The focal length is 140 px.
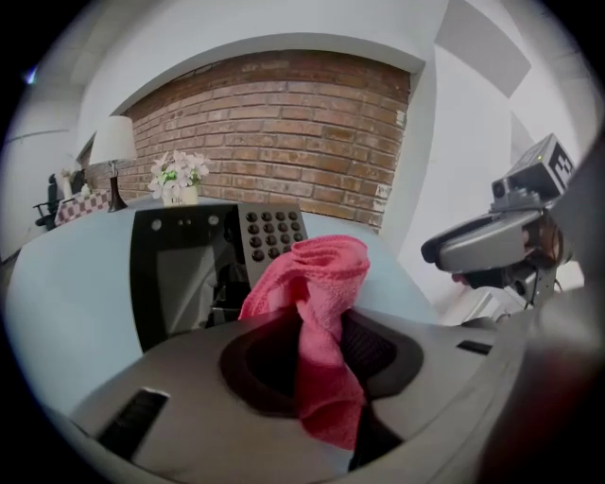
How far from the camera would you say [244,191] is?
55.2 cm

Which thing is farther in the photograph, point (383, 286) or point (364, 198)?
point (364, 198)

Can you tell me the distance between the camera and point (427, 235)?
0.354 metres

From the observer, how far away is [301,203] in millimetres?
550

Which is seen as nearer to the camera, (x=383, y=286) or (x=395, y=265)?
(x=383, y=286)

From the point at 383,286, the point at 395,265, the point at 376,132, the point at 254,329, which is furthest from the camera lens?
the point at 376,132

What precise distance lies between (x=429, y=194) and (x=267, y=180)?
0.552 meters

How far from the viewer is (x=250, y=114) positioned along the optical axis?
0.430m

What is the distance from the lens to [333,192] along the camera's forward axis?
521 millimetres

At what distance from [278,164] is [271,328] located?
0.558 m

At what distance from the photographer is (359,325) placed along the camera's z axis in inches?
2.63

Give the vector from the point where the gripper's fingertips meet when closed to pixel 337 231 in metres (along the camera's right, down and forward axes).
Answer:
(0.076, -0.077, 0.312)

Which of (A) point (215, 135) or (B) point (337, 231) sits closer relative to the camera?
(B) point (337, 231)

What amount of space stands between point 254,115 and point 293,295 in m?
0.652

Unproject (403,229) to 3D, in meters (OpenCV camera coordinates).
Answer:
(0.290, -0.030, 0.392)

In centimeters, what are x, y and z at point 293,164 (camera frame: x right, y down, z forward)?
(-5.8, -27.9, 49.8)

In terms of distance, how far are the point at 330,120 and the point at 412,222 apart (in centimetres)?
44.4

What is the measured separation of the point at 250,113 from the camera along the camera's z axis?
0.429 meters

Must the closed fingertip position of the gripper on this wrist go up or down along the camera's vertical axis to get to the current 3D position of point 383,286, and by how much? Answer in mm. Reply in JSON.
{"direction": "down", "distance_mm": 29}

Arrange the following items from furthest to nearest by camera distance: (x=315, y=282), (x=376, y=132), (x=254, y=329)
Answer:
(x=376, y=132)
(x=315, y=282)
(x=254, y=329)

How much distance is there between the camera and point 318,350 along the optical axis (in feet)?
0.254

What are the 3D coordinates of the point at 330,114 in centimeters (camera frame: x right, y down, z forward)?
(7.7, -44.8, 41.3)

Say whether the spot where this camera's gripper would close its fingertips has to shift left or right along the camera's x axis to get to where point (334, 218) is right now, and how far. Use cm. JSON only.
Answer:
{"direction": "right", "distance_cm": 8.9}

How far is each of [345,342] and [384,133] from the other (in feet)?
2.033

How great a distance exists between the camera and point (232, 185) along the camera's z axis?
546mm

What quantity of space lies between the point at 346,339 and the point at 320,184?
514mm

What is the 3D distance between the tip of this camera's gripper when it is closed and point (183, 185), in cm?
47.6
